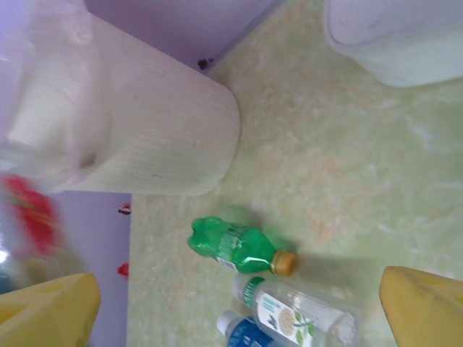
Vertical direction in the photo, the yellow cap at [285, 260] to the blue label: down.
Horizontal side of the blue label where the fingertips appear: left
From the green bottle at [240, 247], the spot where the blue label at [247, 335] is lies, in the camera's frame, 0.7 centimeters right, 9.3 centimeters down and 3.6 centimeters back.
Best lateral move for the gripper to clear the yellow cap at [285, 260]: left.
